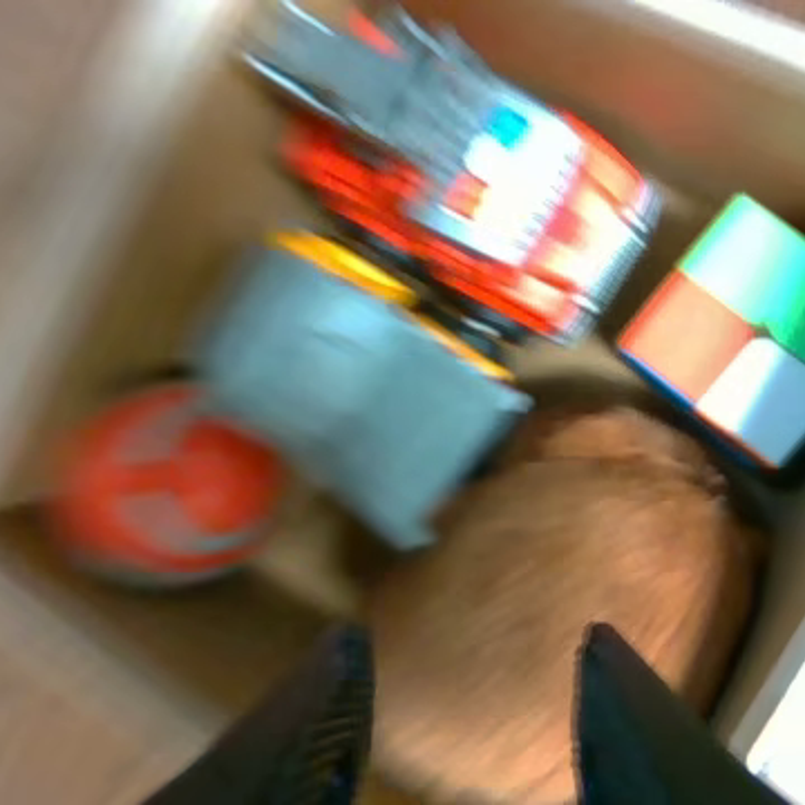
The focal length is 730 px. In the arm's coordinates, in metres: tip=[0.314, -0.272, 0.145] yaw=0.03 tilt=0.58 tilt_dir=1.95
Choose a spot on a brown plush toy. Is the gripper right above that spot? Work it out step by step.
Brown plush toy: at (598, 535)
Going straight down, the gripper lands at: (526, 580)
Offset right in the picture ≈ 0.016 m
Offset up in the picture ≈ 0.011 m
Picture right, in the arm's axes = (cos(yaw), sin(yaw)) = (cos(0.03), sin(0.03)) = (1.000, 0.030)
Picture up, in the arm's axes = (-sin(yaw), cos(yaw)) = (-0.030, 1.000)
Move = offset right × picture right + offset up × picture up = 0.016 × (1.000, 0.030) + 0.011 × (-0.030, 1.000) = (0.016, 0.011) m
Target = tip + move = (0.314, -0.272) + (0.016, 0.011) = (0.330, -0.261) m
Length of the move = √(0.016² + 0.011²) = 0.019 m
Lined up (within 0.02 m)? 0.019 < 0.02, so yes
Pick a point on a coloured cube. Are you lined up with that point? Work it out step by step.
Coloured cube: at (756, 336)
Going straight down, the gripper lands at: (526, 580)
Offset right in the picture ≈ 0.056 m
Offset up in the picture ≈ 0.058 m
Picture right, in the arm's axes = (cos(yaw), sin(yaw)) = (cos(0.03), sin(0.03)) = (1.000, 0.030)
Picture up, in the arm's axes = (-sin(yaw), cos(yaw)) = (-0.030, 1.000)
Move = offset right × picture right + offset up × picture up = 0.056 × (1.000, 0.030) + 0.058 × (-0.030, 1.000) = (0.054, 0.060) m
Target = tip + move = (0.314, -0.272) + (0.054, 0.060) = (0.368, -0.212) m
Length of the move = √(0.054² + 0.060²) = 0.081 m
Lined up (within 0.02 m)? 0.081 ≥ 0.02, so no
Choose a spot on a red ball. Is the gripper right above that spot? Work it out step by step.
Red ball: at (171, 490)
Going straight down, the gripper lands at: (526, 580)
Offset right in the picture ≈ -0.091 m
Offset up in the picture ≈ 0.019 m
Picture right, in the arm's axes = (cos(yaw), sin(yaw)) = (cos(0.03), sin(0.03)) = (1.000, 0.030)
Picture up, in the arm's axes = (-sin(yaw), cos(yaw)) = (-0.030, 1.000)
Move = offset right × picture right + offset up × picture up = -0.091 × (1.000, 0.030) + 0.019 × (-0.030, 1.000) = (-0.092, 0.016) m
Target = tip + move = (0.314, -0.272) + (-0.092, 0.016) = (0.222, -0.256) m
Length of the move = √((-0.092)² + 0.016²) = 0.093 m
Lined up (within 0.02 m)? 0.093 ≥ 0.02, so no
